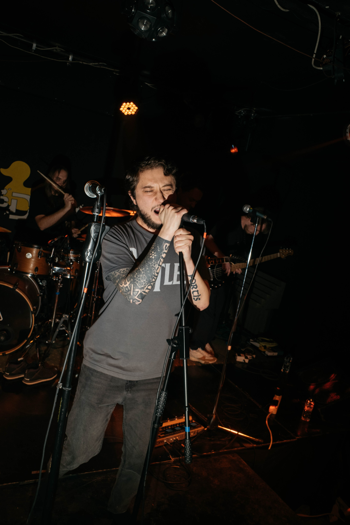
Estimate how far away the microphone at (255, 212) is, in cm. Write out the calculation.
Opposite edges: (243, 205), (266, 218)
Real span across the line of sight ≈ 16.3 cm
Apparent span = √((266 - 243)² + (218 - 205)²) = 26 px
Focal length ≈ 410 px
Depth = focal length · real span / apparent span = 410 · 16.3 / 26 = 257.0 cm
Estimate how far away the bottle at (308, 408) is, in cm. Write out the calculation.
Opposite edges: (311, 398), (304, 420)
Real span across the line of sight ≈ 18.4 cm
Apparent span = √((311 - 304)² + (420 - 398)²) = 23 px
Depth = focal length · real span / apparent span = 410 · 18.4 / 23 = 328.0 cm
